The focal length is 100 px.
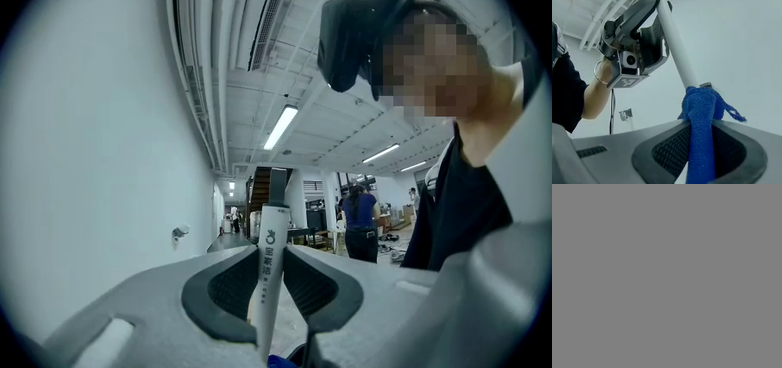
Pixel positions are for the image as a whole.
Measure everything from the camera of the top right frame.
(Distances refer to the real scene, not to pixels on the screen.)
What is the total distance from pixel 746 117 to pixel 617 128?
6.379 feet

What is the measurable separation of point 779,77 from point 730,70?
0.395 metres

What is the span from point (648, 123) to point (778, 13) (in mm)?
1775

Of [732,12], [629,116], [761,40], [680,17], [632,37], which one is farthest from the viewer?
[629,116]

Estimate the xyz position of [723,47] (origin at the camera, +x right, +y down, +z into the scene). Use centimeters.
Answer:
(45.2, -36.2, 68.4)

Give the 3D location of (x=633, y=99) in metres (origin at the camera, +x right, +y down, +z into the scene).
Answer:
(-0.461, 0.105, 1.460)

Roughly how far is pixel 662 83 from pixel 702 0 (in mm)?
1014

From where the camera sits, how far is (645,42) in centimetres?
21.2

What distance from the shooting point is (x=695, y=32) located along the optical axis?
0.844 metres

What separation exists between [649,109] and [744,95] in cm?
100.1

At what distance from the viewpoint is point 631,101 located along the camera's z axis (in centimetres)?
148.5

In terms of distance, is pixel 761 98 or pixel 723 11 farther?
pixel 723 11

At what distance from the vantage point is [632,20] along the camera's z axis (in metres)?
0.150

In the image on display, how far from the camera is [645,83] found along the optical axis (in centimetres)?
128.7

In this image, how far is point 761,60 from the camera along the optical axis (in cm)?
50.1

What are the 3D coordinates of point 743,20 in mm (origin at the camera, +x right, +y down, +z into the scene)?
(610, -606, 545)

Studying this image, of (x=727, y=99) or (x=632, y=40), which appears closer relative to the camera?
(x=632, y=40)

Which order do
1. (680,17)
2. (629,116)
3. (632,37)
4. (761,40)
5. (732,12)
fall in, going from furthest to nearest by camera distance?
(629,116) > (680,17) > (732,12) > (761,40) > (632,37)

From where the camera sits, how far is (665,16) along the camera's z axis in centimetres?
14.0

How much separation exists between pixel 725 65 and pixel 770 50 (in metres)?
0.394

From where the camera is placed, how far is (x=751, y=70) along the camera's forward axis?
55.8 cm

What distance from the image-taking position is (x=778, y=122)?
459 mm

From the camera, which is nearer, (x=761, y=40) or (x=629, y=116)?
(x=761, y=40)
